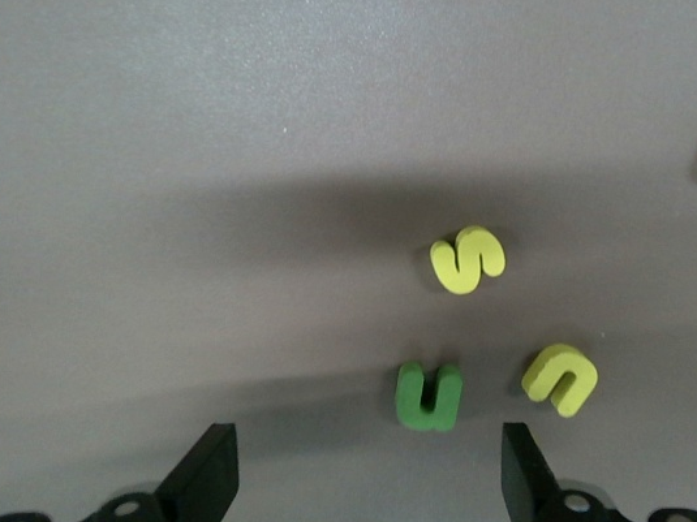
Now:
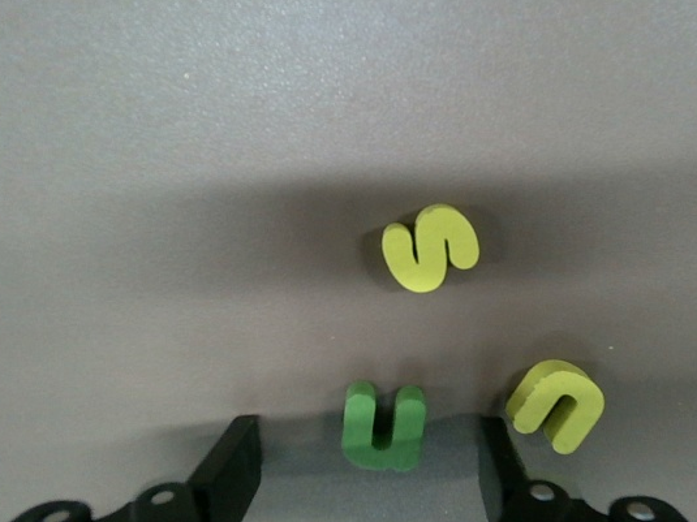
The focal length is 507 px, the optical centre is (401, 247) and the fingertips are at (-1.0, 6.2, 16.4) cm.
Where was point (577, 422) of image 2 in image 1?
[577, 392]
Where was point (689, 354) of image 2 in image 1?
[663, 340]
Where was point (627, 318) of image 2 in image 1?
[615, 311]
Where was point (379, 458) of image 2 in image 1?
[425, 420]
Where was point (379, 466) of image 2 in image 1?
[425, 426]
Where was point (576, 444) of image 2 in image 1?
[576, 409]
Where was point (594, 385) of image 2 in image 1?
[590, 364]
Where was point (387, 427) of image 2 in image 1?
[430, 396]
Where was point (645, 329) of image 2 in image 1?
[629, 320]
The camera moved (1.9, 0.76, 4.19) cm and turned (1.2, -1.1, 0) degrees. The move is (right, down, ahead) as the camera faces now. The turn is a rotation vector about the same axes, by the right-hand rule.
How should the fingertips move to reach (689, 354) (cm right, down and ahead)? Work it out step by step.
In image 1: (663, 340)
Lens distortion: small, but the point shifts too little to triangulate reliably
Estimated depth ≈ 15.2 cm
Right of the camera = (x − centre x) × depth / focal length = (689 − 401) × 15.2 / 507 = 8.6 cm
Down from the camera = (y − centre y) × depth / focal length = (354 − 247) × 15.2 / 507 = 3.2 cm
Offset = (right, down, depth) − fingertips = (8.6, 3.2, 15.2) − (-1.0, 6.2, 16.4) = (9.6, -3.0, -1.2) cm
Between the fingers? no
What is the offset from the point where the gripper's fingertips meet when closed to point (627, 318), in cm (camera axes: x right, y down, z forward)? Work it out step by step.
In image 1: (615, 311)
Lens distortion: small
Corrected for the turn = (615, 311) rotated by (-1.2, 1.1, 0) degrees = (627, 322)
Disparity in y = 322 − 318 = 4 px, too small to triangulate
Estimated depth ≈ 14.8 cm
Right of the camera = (x − centre x) × depth / focal length = (627 − 401) × 14.8 / 507 = 6.6 cm
Down from the camera = (y − centre y) × depth / focal length = (318 − 247) × 14.8 / 507 = 2.1 cm
Offset = (right, down, depth) − fingertips = (6.6, 2.1, 14.8) − (-1.0, 6.2, 16.4) = (7.6, -4.1, -1.6) cm
Between the fingers? no
